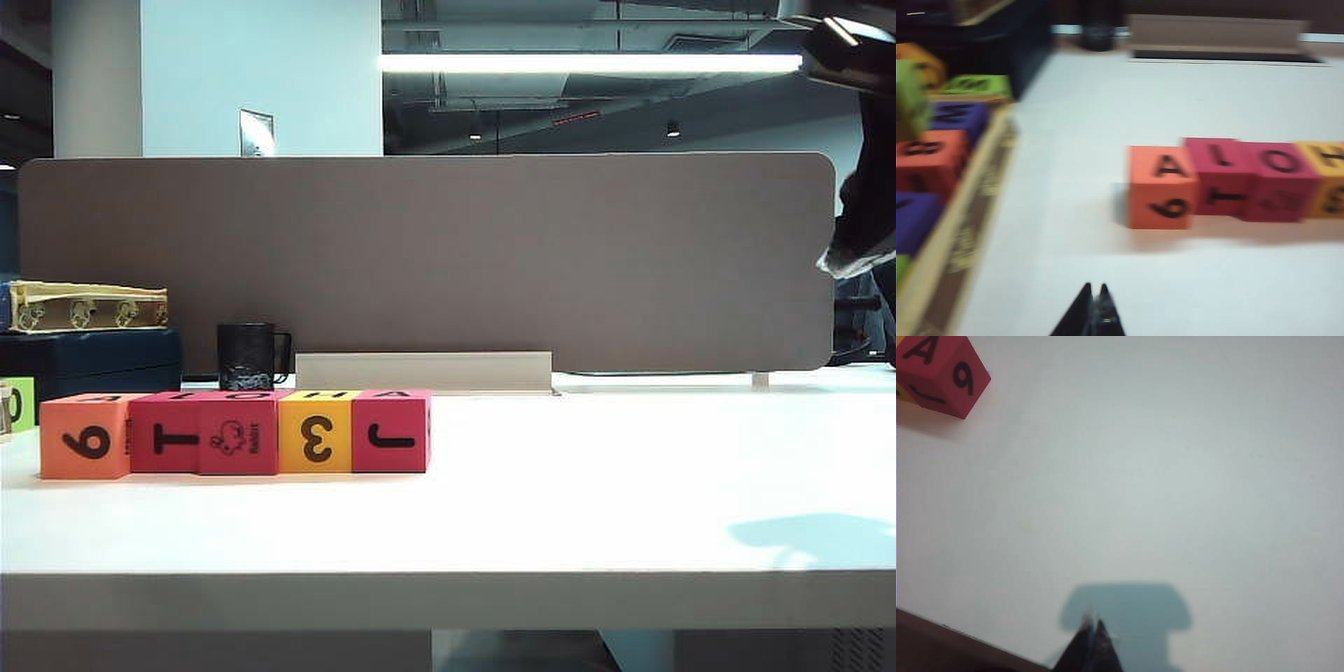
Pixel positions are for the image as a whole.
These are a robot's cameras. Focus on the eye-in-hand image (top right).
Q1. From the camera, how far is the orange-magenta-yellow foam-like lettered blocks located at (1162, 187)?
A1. The range from the camera to the orange-magenta-yellow foam-like lettered blocks located at (1162, 187) is 0.240 m.

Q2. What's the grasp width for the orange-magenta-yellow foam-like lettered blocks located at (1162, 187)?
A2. Measured across, the orange-magenta-yellow foam-like lettered blocks located at (1162, 187) comes to 0.053 m.

